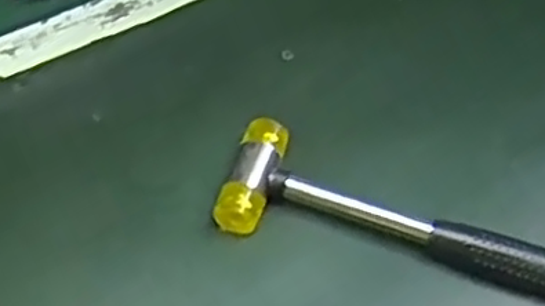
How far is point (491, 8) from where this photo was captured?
0.57 meters

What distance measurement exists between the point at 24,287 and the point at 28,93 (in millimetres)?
113

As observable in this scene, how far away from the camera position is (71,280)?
0.45 m

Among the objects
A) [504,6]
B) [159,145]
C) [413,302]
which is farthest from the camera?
[504,6]

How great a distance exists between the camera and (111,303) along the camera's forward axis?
443 millimetres

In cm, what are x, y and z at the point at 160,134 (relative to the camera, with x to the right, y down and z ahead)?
(-6.5, -1.1, 49.1)

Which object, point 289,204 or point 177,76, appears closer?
point 289,204

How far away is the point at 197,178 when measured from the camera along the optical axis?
1.546 feet

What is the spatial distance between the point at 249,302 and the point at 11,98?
0.18 m

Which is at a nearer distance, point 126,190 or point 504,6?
point 126,190

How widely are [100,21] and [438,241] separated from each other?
0.25 meters

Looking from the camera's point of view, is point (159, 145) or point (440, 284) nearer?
point (440, 284)

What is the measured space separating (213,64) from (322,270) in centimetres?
15.1

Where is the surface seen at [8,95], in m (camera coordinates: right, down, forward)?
(-0.152, -0.033, 0.488)

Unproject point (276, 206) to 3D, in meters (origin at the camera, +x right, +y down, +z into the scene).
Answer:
(0.002, 0.028, 0.458)

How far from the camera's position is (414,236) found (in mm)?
446

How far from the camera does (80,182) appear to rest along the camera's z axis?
470 mm

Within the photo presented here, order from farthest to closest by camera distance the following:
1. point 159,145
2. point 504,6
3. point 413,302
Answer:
point 504,6, point 159,145, point 413,302

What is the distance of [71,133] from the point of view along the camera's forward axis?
0.48 metres

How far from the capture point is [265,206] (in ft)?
1.48

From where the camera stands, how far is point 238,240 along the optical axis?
1.480 feet

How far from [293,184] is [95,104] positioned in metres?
0.13

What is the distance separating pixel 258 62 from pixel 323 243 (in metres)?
0.13
